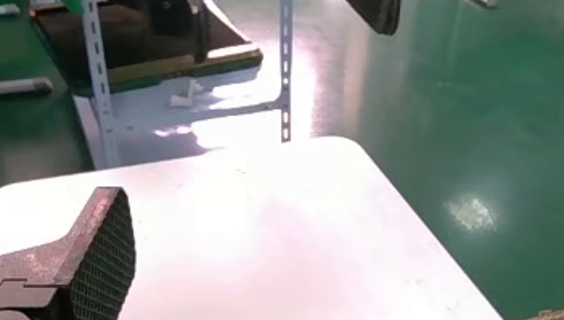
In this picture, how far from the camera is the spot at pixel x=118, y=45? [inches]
Looks like 78.4 in.
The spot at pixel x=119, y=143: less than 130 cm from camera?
no
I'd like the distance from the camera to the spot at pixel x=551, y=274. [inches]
The camera is 70.6 in from the spot at pixel x=551, y=274.
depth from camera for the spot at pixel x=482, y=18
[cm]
325.6 cm or so.
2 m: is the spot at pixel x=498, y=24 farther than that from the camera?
yes
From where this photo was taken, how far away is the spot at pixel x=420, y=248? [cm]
About 92.7 cm.
